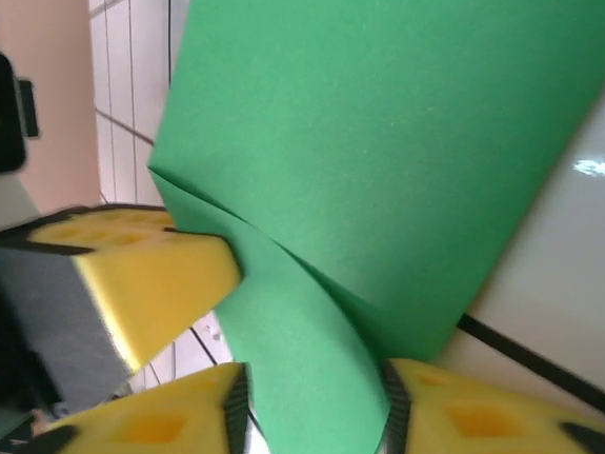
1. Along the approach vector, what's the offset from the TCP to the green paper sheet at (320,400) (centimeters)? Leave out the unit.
1.9
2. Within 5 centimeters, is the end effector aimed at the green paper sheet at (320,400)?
Yes
